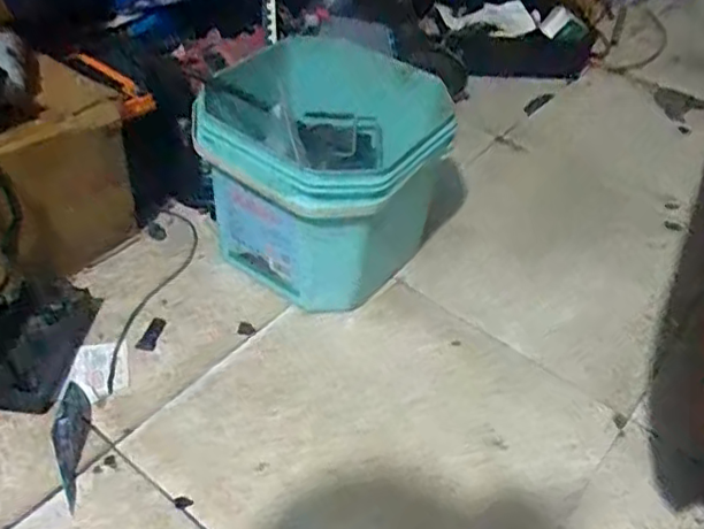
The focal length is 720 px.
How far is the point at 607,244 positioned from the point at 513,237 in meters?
0.139

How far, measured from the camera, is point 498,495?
731 mm

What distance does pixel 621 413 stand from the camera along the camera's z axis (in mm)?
819

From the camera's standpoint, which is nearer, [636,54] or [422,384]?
[422,384]

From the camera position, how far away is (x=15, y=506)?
0.692 meters

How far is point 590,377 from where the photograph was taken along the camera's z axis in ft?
2.809

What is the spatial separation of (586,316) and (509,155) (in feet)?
1.230

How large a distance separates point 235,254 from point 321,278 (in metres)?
0.123

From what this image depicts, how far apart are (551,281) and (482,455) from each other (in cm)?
33.5

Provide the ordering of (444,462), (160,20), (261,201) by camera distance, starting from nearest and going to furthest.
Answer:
(444,462), (261,201), (160,20)

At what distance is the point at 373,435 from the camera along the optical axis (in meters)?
0.770

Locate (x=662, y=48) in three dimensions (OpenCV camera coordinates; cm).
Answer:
(68.0, -47.3, 157.6)

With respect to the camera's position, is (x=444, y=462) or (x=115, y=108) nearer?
(x=444, y=462)

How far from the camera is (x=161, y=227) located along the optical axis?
986mm

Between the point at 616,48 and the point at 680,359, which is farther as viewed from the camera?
the point at 616,48

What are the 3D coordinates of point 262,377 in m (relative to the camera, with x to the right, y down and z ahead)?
(-0.101, 0.128, 0.812)

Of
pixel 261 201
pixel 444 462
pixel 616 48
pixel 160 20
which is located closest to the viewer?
pixel 444 462

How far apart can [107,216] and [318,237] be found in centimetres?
30.4

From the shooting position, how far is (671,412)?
0.795m

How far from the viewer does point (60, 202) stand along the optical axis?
86.7 centimetres

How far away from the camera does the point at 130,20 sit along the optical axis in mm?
1110

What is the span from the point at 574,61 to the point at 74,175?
99.3 cm

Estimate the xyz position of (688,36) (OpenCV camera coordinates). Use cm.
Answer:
(77.1, -52.3, 164.6)
